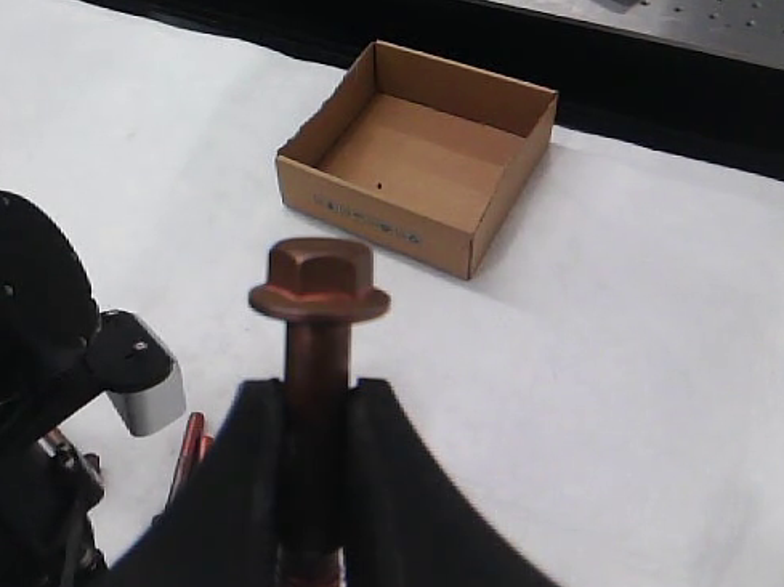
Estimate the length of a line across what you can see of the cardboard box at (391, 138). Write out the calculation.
True size ≈ 15.4 cm
Opposite edges: (319, 110), (519, 189)
Apparent size = √((519 − 319)² + (189 − 110)²) = 215 px
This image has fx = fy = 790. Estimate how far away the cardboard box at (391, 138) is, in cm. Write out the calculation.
Distance = focal length × true size ÷ apparent size = 790 × 15.4 ÷ 215 = 56.6 cm
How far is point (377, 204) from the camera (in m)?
0.516
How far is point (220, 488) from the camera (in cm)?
8.4
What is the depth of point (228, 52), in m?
0.706
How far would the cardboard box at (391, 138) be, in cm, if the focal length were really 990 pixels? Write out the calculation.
Distance = focal length × true size ÷ apparent size = 990 × 15.4 ÷ 215 = 70.9 cm
